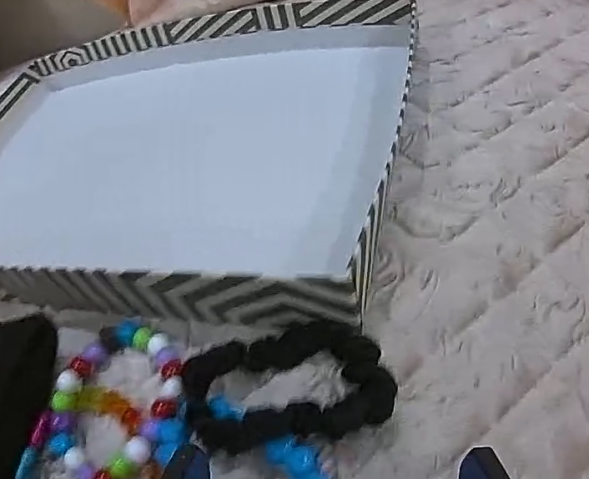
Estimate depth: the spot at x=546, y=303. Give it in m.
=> 0.179 m
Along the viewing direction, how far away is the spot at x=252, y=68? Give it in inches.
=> 13.5 in
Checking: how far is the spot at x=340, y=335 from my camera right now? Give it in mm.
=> 180 mm
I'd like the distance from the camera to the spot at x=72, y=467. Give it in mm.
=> 166 mm
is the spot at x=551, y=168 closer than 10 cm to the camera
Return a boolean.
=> false
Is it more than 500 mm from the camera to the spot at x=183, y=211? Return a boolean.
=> false
